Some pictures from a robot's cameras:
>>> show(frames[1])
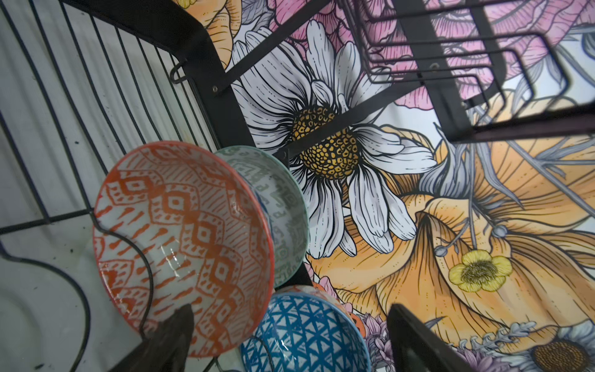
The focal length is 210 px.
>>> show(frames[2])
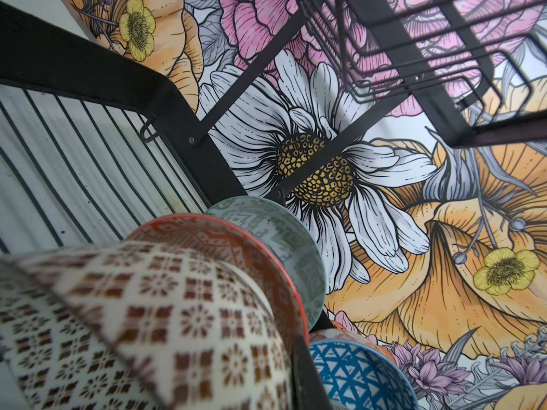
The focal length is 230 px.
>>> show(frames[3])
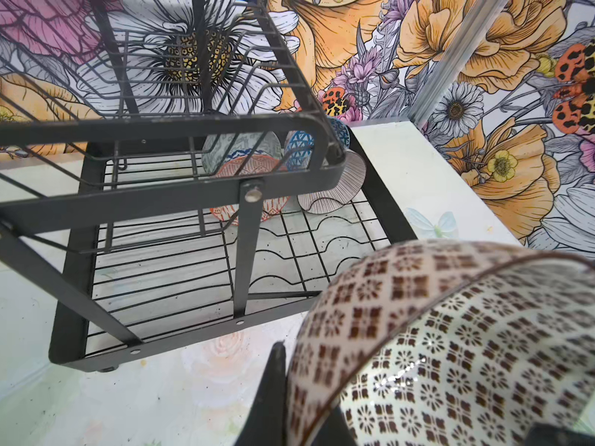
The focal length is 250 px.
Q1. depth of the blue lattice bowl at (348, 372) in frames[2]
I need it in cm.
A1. 21.8

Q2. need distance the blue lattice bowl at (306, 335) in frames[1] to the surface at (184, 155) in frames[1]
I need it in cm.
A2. 21.6

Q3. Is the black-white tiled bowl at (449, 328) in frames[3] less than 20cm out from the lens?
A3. Yes.

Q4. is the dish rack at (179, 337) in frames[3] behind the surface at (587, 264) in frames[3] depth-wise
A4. Yes.

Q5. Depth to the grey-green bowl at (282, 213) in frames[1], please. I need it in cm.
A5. 21.4

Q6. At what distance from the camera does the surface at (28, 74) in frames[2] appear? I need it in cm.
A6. 16.6

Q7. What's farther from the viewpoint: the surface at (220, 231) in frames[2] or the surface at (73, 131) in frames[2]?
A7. surface at (73, 131) in frames[2]

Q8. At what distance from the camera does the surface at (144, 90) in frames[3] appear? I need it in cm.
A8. 38.7

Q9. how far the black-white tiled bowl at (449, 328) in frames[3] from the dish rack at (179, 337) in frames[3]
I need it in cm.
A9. 23.0

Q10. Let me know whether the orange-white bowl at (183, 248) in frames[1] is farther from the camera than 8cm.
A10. Yes.

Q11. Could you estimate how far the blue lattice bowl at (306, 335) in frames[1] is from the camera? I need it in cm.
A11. 23.2

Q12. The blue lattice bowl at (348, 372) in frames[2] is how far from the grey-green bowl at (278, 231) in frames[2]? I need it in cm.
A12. 16.1

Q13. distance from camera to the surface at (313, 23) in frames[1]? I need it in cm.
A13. 25.3

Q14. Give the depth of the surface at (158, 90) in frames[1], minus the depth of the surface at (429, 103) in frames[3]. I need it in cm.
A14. -45.0

